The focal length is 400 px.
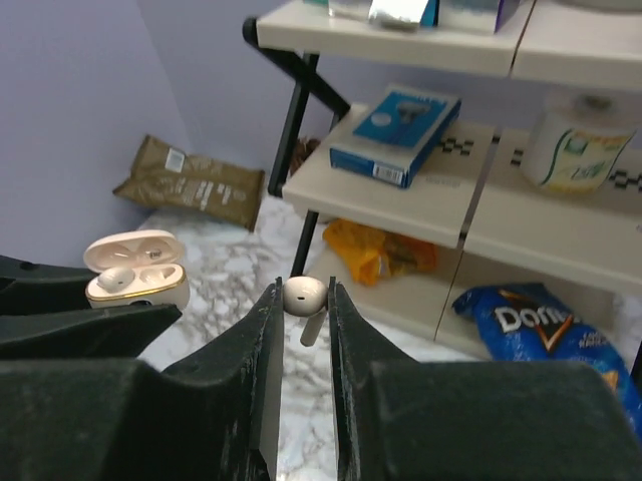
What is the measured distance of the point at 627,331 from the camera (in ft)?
1.893

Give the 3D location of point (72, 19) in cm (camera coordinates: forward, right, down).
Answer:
(64.8, -41.8, -37.2)

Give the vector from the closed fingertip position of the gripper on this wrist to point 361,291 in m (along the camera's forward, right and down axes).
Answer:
(0.493, 0.068, 0.059)

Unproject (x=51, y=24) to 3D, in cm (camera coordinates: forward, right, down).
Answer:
(62.3, -43.5, -34.9)

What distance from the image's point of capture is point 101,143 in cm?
75.1

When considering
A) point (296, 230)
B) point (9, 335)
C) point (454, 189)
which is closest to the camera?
point (9, 335)

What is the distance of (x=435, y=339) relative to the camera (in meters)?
0.590

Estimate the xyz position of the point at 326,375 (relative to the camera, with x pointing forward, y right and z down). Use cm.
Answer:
(57.9, 0.4, 19.5)

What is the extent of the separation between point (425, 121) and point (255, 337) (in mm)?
512

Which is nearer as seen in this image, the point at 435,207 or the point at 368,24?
the point at 368,24

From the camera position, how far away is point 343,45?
342 mm

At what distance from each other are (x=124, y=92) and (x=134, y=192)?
0.659 ft

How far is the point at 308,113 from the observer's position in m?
0.760

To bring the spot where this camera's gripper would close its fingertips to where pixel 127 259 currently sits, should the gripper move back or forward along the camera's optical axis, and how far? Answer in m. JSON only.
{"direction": "forward", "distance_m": 0.085}

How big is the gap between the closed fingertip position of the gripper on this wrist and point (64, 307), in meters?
0.175

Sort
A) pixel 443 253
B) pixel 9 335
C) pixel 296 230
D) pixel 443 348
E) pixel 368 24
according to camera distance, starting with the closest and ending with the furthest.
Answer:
pixel 9 335
pixel 368 24
pixel 443 348
pixel 443 253
pixel 296 230

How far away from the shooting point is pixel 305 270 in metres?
0.702

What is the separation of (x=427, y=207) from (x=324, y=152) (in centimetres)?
18.0

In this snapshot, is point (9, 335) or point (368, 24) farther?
point (368, 24)

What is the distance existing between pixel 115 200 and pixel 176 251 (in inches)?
26.46

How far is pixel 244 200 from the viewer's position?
0.812 metres

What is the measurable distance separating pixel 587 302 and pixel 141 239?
0.635m

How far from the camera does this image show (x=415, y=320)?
0.599 meters

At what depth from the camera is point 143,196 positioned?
76.2cm

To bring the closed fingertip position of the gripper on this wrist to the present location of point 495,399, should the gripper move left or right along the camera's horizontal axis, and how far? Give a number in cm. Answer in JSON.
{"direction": "right", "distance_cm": 2.1}

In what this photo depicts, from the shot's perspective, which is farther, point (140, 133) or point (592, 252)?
point (140, 133)

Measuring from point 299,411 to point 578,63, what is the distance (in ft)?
1.642
